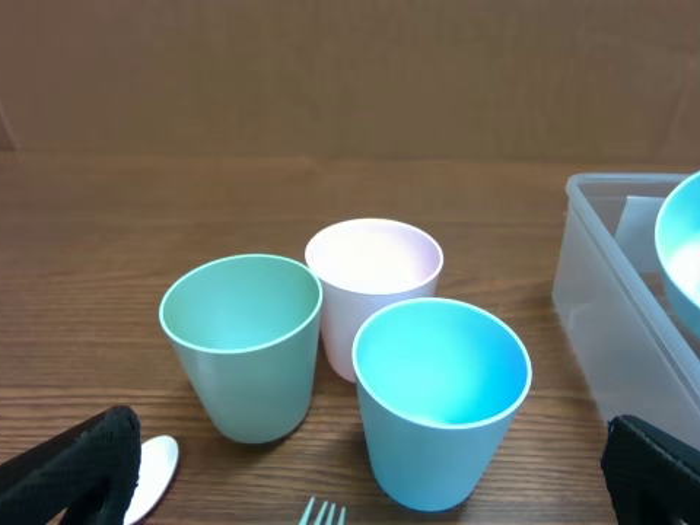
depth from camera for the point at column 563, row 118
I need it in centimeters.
Roughly 55.3 cm.

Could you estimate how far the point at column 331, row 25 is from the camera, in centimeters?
Roughly 50.6 cm from the viewpoint.

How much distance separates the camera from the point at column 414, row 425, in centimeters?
17.8 cm.

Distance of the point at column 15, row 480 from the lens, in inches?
2.6 in from the camera.

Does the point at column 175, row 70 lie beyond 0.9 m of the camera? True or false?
False.

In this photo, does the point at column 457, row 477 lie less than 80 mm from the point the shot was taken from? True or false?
False.

